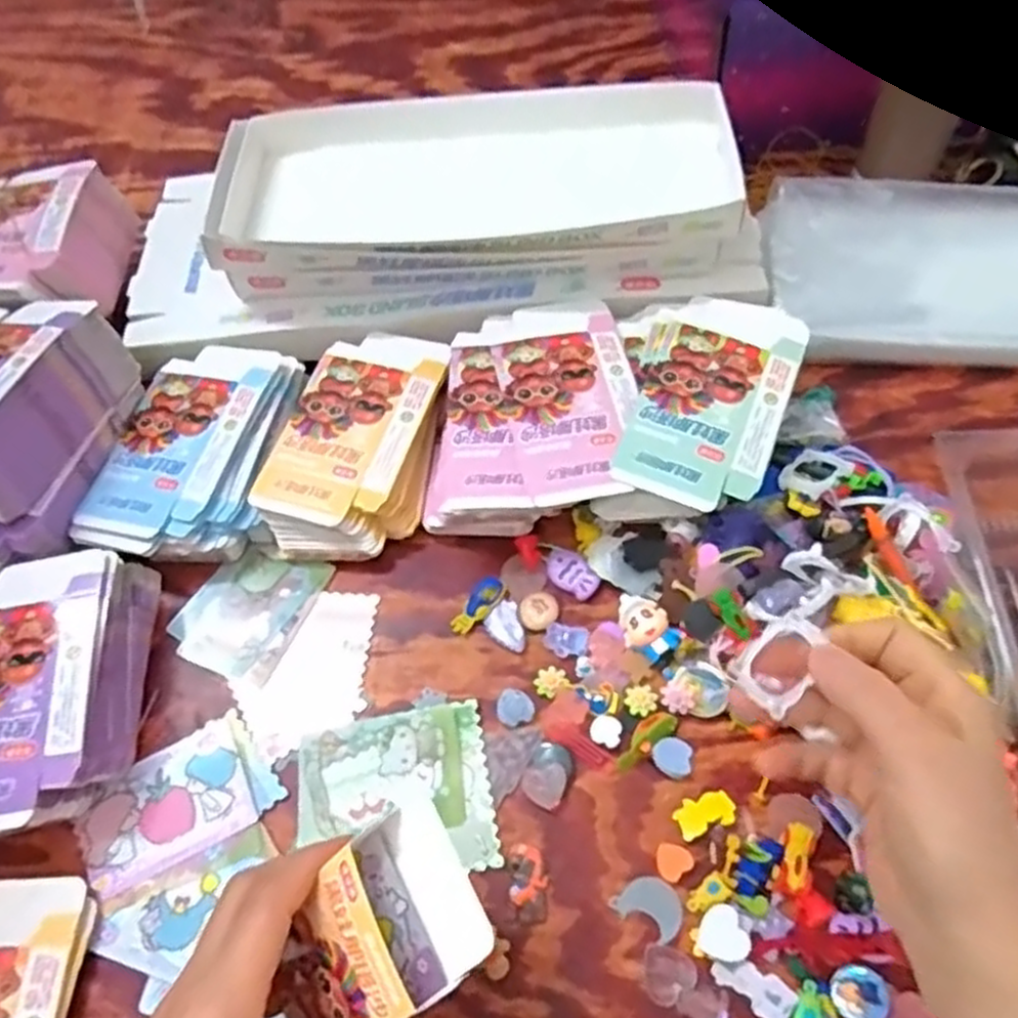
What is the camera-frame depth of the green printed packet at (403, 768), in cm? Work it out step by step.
Edges: (298, 785), (490, 785)
Real size parallel to the image plane ≈ 10.2 cm
Size in the image = 490 - 298 = 192 px
Focal length ≈ 790 px
Depth = focal length * real size / size in the image = 790 * 10.2 / 192 = 42.0 cm
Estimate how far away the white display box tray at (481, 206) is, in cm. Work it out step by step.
Edges: (206, 210), (745, 178)
Real size parallel to the image plane ≈ 38.2 cm
Size in the image = sqrt((745 - 206)^2 + (210 - 178)^2) = 540 px
Depth = focal length * real size / size in the image = 790 * 38.2 / 540 = 55.9 cm
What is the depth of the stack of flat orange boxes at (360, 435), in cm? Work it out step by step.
Edges: (345, 342), (345, 561)
Real size parallel to the image plane ≈ 14.4 cm
Size in the image = 561 - 342 = 219 px
Depth = focal length * real size / size in the image = 790 * 14.4 / 219 = 51.9 cm
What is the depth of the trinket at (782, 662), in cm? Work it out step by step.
Edges: (816, 626), (750, 701)
Real size parallel to the image plane ≈ 4.5 cm
Size in the image = sqrt((816 - 750)^2 + (701 - 626)^2) = 100 px
Depth = focal length * real size / size in the image = 790 * 4.5 / 100 = 35.5 cm
